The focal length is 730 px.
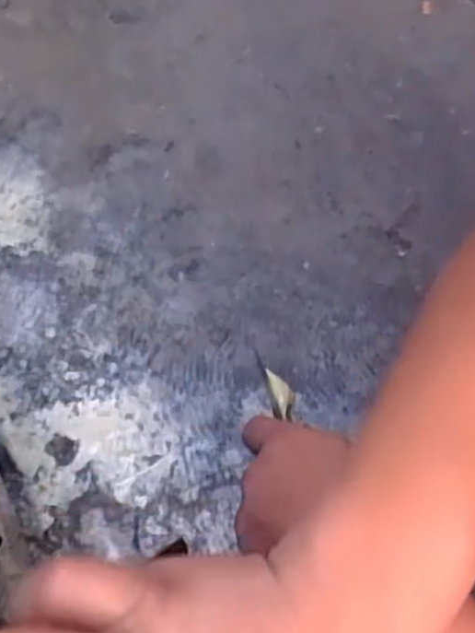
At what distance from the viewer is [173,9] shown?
1179mm

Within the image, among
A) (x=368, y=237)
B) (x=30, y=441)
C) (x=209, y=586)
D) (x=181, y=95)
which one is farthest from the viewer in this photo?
(x=181, y=95)

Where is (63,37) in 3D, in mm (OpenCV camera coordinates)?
(-269, -434, 1138)

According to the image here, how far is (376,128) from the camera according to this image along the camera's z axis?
1.028 metres

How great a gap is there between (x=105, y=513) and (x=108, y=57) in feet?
2.224

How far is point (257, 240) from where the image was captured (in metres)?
0.959

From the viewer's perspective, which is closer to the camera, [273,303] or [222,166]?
[273,303]

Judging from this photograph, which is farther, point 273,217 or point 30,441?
point 273,217

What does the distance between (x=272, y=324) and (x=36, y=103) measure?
0.516 m

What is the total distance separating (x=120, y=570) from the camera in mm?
236

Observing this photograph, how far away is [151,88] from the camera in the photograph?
42.66 inches

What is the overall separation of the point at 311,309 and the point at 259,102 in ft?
1.224

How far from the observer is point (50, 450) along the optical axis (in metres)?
0.840

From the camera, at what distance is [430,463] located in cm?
26.1

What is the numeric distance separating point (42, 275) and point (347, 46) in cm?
58.4

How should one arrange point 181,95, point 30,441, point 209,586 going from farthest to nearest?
1. point 181,95
2. point 30,441
3. point 209,586

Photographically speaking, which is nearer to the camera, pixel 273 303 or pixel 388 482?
pixel 388 482

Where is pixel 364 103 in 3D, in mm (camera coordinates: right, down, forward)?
(191, -323, 1073)

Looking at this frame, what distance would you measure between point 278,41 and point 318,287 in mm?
461

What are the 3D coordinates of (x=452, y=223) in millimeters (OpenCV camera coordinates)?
(288, -124, 950)

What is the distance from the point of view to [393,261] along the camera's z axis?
93.0 centimetres

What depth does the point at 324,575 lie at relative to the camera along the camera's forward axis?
244mm

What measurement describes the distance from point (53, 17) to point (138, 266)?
1.590ft
